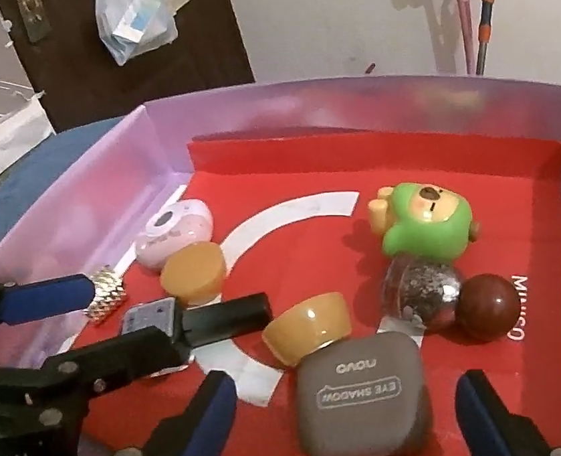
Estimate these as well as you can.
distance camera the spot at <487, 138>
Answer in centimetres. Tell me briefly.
About 20.1cm from the camera.
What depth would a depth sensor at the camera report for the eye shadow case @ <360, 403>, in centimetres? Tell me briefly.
That's 12.8cm.
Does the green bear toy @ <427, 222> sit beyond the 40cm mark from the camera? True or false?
false
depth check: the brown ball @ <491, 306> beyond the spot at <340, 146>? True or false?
false
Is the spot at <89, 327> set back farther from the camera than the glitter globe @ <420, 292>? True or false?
true
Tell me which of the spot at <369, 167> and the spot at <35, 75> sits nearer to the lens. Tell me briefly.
The spot at <369, 167>, it seems.
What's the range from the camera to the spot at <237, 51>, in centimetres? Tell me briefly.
Roughly 138.8cm from the viewpoint.
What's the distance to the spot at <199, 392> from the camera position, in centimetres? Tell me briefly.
Around 10.3cm.
